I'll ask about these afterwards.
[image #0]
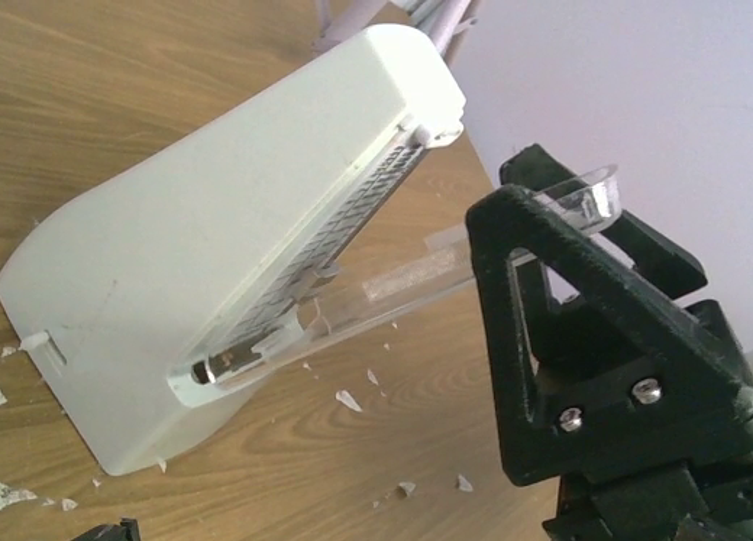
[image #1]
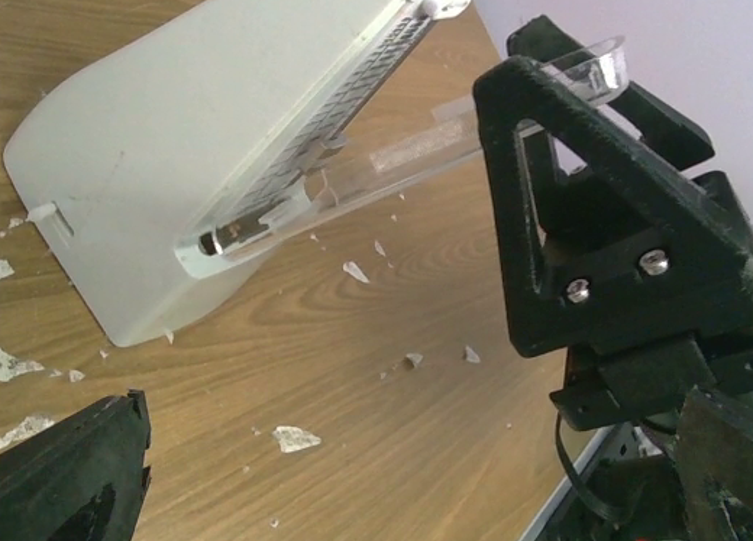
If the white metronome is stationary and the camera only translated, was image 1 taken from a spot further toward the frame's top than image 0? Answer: no
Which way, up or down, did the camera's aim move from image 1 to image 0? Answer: up
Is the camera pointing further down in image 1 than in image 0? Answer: yes
